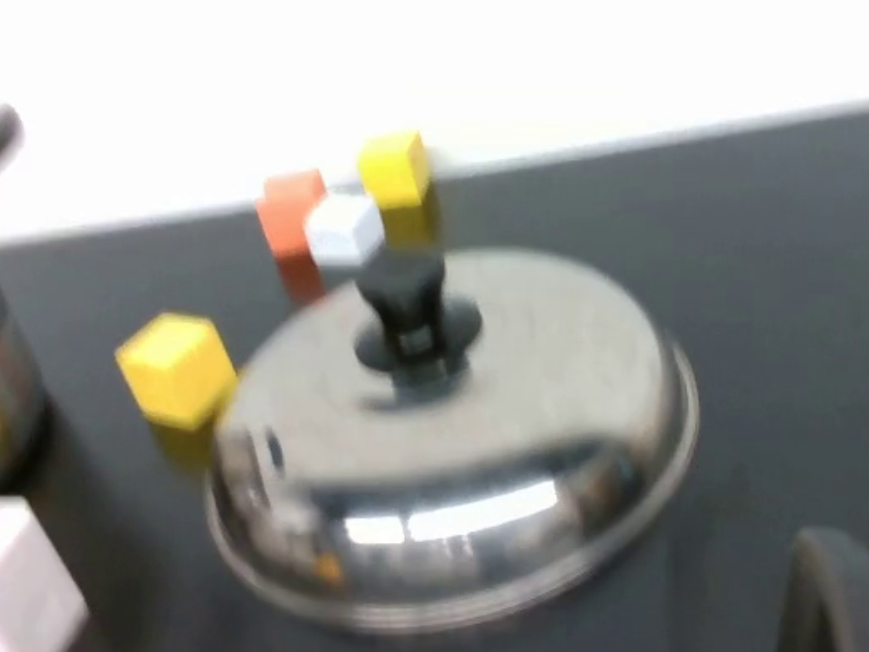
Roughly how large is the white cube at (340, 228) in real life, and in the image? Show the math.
True span ≈ 4.6 cm
Edges: (306, 230), (383, 227)
Span in pixels = √((383 - 306)² + (230 - 227)²) = 77 px
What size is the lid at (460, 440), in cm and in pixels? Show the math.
True span ≈ 19.3 cm
Edges: (216, 444), (694, 437)
Span in pixels = √((694 - 216)² + (444 - 437)²) = 478 px
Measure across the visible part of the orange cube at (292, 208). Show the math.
True span ≈ 4.8 cm
Edges: (287, 177), (300, 252)
Span in pixels = √((300 - 287)² + (252 - 177)²) = 76 px
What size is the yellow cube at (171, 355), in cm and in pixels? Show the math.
True span ≈ 5.7 cm
Edges: (153, 320), (204, 420)
Span in pixels = √((204 - 153)² + (420 - 320)²) = 112 px
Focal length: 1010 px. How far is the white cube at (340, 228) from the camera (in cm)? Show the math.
Depth = focal length × true span / span in pixels = 1010 × 4.6 / 77 = 60.3 cm
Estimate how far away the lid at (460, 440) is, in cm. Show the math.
Depth = focal length × true span / span in pixels = 1010 × 19.3 / 478 = 40.8 cm
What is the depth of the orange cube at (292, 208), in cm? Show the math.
Depth = focal length × true span / span in pixels = 1010 × 4.8 / 76 = 63.8 cm
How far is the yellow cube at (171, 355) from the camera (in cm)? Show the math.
Depth = focal length × true span / span in pixels = 1010 × 5.7 / 112 = 51.4 cm
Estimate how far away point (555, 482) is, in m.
0.358
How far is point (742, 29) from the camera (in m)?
0.611
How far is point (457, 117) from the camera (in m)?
0.662
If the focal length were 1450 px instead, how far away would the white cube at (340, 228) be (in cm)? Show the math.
Depth = focal length × true span / span in pixels = 1450 × 4.6 / 77 = 86.6 cm
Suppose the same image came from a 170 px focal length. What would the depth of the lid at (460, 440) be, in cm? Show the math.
Depth = focal length × true span / span in pixels = 170 × 19.3 / 478 = 6.9 cm
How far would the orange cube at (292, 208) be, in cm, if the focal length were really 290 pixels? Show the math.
Depth = focal length × true span / span in pixels = 290 × 4.8 / 76 = 18.3 cm
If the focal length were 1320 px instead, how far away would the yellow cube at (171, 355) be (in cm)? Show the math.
Depth = focal length × true span / span in pixels = 1320 × 5.7 / 112 = 67.2 cm
